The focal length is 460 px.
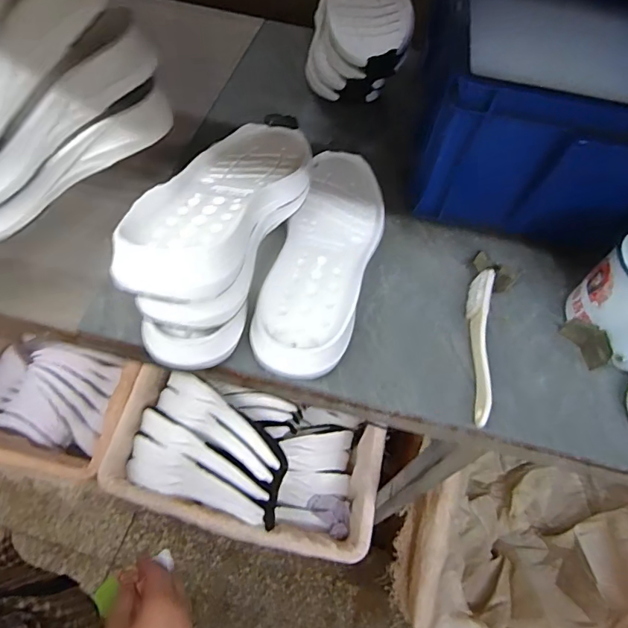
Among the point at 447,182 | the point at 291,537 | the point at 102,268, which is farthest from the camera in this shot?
the point at 291,537

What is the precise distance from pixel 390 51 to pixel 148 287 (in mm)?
458

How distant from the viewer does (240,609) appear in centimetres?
110.8

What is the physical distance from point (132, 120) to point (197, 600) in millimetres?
1120

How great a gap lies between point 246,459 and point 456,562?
0.401m

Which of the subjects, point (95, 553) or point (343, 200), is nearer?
point (343, 200)

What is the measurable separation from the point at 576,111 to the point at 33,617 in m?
0.787

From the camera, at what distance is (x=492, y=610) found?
82.0cm

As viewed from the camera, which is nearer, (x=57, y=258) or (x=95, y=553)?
(x=57, y=258)

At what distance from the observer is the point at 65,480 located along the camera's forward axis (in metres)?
0.795

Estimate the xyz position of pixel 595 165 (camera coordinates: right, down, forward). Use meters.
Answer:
(0.265, -0.141, 0.438)

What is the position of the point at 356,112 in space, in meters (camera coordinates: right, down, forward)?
(0.058, -0.277, 0.626)

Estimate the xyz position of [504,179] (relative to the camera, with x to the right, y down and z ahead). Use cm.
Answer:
(19.6, -13.9, 47.6)

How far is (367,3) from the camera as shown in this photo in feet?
1.982

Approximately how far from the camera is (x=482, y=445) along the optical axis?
16.49 inches

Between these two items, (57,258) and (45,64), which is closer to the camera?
(45,64)

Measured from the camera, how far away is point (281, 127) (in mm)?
502

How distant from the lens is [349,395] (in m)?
0.410

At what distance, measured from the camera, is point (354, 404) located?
41.6cm

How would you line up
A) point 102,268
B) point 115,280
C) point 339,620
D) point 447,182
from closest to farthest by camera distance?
point 115,280, point 102,268, point 447,182, point 339,620

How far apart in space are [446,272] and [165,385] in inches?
23.14

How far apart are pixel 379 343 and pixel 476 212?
0.197 m

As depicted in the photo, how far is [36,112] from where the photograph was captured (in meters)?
0.349
